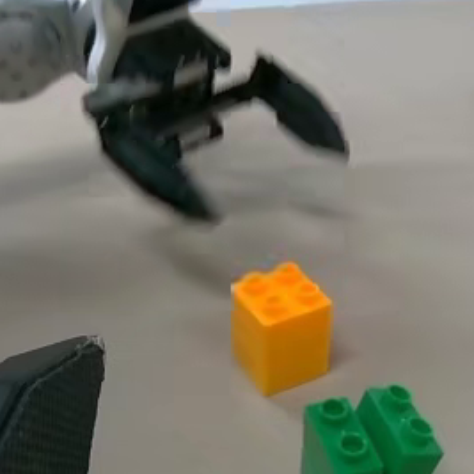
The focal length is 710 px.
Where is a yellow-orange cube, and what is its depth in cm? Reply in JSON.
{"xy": [283, 325], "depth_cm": 26.6}
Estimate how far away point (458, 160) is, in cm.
46.4
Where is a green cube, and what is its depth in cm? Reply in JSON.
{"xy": [371, 462], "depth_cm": 20.6}
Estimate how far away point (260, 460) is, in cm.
25.6
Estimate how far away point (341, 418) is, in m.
0.216
